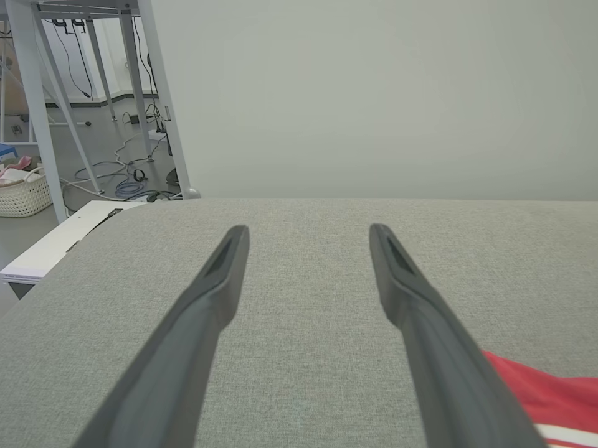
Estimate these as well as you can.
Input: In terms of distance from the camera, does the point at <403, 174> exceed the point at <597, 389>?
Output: yes
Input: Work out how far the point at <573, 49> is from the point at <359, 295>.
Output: 62.3 cm
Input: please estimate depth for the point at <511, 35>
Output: 52.3 cm
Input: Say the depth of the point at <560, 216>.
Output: 46.2 cm
